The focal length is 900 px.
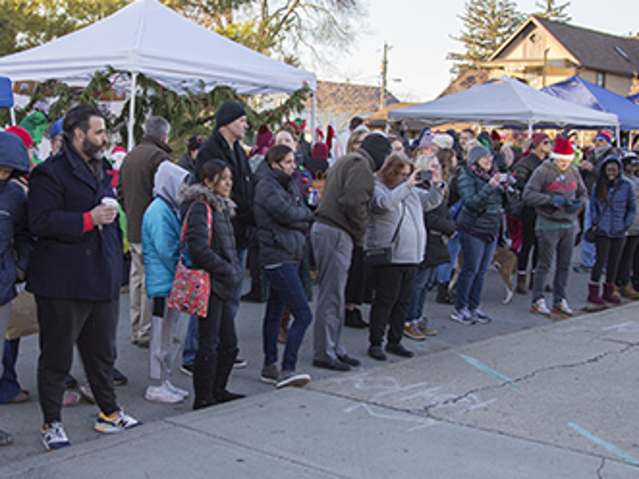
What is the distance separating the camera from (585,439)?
19.2ft

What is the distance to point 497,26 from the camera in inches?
2847

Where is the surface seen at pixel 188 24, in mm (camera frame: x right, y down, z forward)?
(-1629, -2648, 10910)

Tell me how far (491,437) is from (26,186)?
332cm

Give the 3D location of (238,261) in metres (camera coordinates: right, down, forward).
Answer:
(-0.56, 0.15, 6.05)

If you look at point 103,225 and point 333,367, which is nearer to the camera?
point 103,225

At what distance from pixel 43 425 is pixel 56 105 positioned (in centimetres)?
754

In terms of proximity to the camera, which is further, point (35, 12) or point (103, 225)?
point (35, 12)

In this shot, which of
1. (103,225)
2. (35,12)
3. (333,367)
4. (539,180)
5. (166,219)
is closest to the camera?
(103,225)

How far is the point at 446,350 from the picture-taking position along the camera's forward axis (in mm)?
8244

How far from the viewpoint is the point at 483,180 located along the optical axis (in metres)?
9.48

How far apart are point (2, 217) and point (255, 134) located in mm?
7410

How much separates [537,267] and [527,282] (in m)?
2.29

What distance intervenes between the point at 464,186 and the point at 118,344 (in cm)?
396

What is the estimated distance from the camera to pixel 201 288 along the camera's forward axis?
579cm

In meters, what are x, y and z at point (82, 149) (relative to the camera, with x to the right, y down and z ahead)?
(-1.41, -0.53, 5.19)

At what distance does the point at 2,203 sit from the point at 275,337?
108 inches

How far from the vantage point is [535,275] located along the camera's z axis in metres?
10.6

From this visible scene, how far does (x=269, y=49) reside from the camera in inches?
969

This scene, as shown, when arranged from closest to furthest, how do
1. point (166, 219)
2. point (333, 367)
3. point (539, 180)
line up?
1. point (166, 219)
2. point (333, 367)
3. point (539, 180)

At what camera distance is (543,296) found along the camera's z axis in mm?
10682

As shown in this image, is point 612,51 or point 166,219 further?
point 612,51

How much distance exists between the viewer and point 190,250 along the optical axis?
584cm
